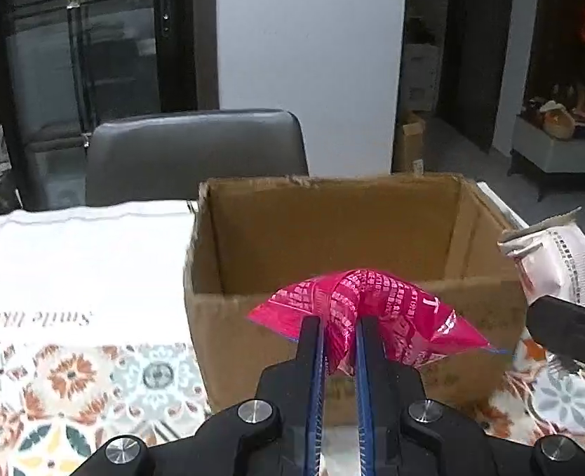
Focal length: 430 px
Give me the depth of the spot at (164, 423). [inches]
Answer:
13.0 in
Distance between the spot at (312, 225) and the spot at (337, 107) please
[inches]
Answer:
42.9 in
The spot at (449, 34) or the spot at (163, 333), which one's closer?
Answer:
the spot at (163, 333)
Depth reading at the spot at (175, 313)? [inches]
Answer:
17.5 in
Give me the depth of the spot at (337, 107). [inches]
Answer:
54.2 in
